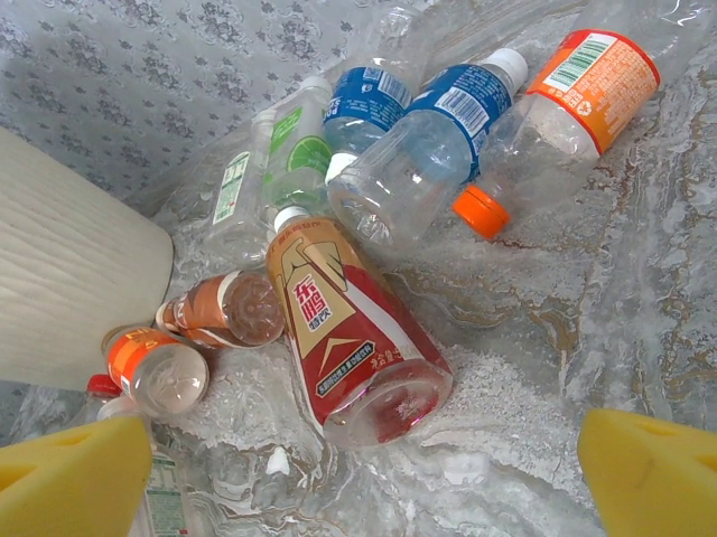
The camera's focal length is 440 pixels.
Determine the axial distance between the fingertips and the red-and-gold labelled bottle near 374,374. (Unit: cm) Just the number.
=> 8.9
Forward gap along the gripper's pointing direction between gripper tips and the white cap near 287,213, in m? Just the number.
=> 0.249
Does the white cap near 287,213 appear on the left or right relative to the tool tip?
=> left
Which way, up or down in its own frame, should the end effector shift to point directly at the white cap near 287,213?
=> down
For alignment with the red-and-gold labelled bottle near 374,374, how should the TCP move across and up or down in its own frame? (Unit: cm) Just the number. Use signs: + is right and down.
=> [0.6, 5.6]
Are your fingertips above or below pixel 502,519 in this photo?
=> above
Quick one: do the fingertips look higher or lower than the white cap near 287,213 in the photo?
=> lower
